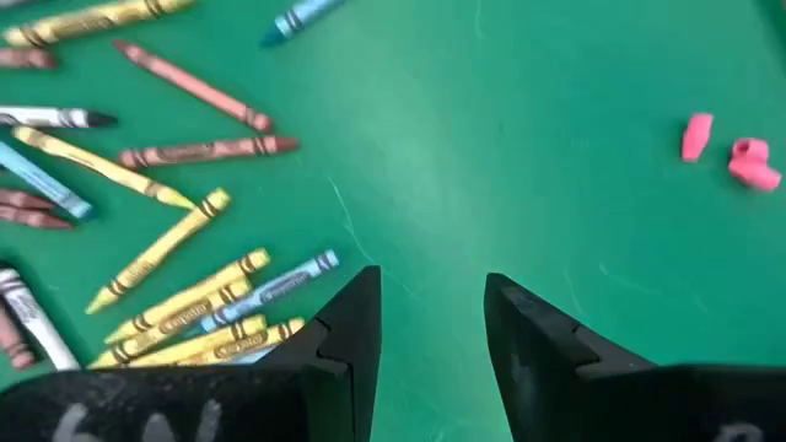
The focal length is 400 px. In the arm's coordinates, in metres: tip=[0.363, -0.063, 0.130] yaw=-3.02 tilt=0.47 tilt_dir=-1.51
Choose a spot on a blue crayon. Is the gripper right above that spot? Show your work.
Blue crayon: pixel (15, 161)
Where the gripper would land: (411, 277)
Offset right in the image: about -0.196 m
Offset up in the image: about 0.056 m
Image right, in the arm's axes = (cos(yaw), sin(yaw)) = (cos(-3.02), sin(-3.02)) = (-0.993, -0.121)
Image up, in the arm's axes = (-sin(yaw), cos(yaw)) = (0.121, -0.993)
Move = offset right * image right + offset up * image up = -0.196 * (-0.993, -0.121) + 0.056 * (0.121, -0.993) = (0.201, -0.032) m
Goal = tip + move = (0.363, -0.063) + (0.201, -0.032) = (0.564, -0.095) m
Distance to move = sqrt(0.201^2 + (-0.032)^2) = 0.204 m
Lined up (within 0.02 m)? 0.204 >= 0.02, so no
